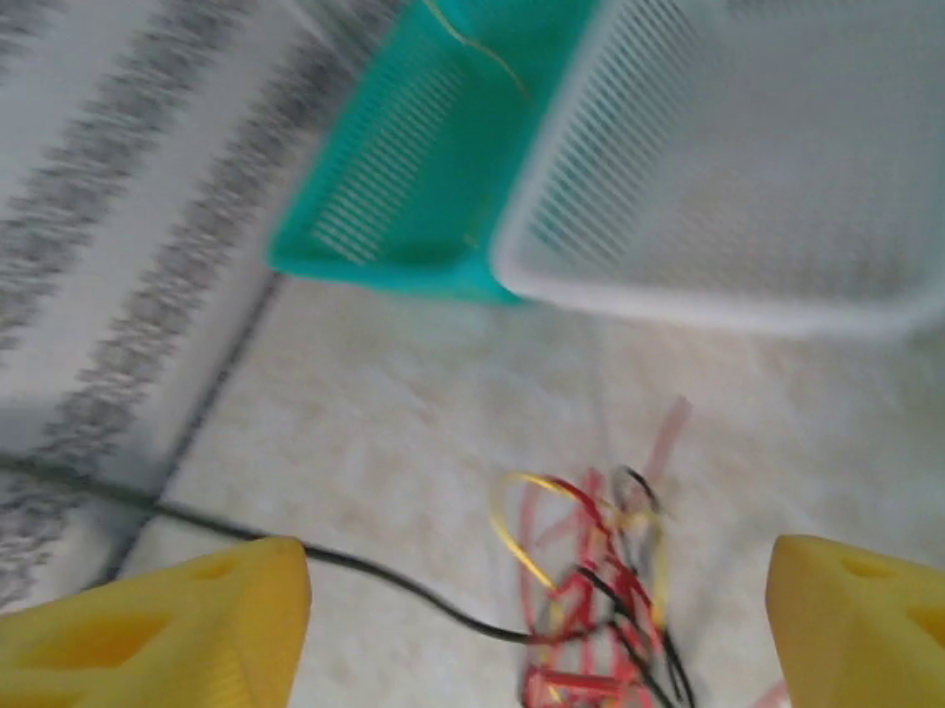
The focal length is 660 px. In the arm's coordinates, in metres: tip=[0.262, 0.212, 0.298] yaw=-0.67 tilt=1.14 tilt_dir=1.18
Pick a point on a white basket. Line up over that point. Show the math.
White basket: pixel (773, 147)
Going straight down, the gripper lands at: (862, 705)
Offset right in the picture ~ 0.036 m (as if seen from straight overhead; perspective puts the point's pixel left of the landing spot)
Offset up in the picture ~ 0.343 m
Picture right, in the arm's axes = (cos(yaw), sin(yaw)) = (cos(-0.67), sin(-0.67)) = (0.784, -0.621)
Picture up, in the arm's axes = (-sin(yaw), cos(yaw)) = (0.621, 0.784)
Move = offset right * picture right + offset up * picture up = 0.036 * (0.784, -0.621) + 0.343 * (0.621, 0.784) = (0.241, 0.247) m
Target = tip + move = (0.262, 0.212) + (0.241, 0.247) = (0.503, 0.459) m
Distance to move = sqrt(0.241**2 + 0.247**2) = 0.345 m
Already lined up (within 0.02 m)? 0.345 >= 0.02, so no
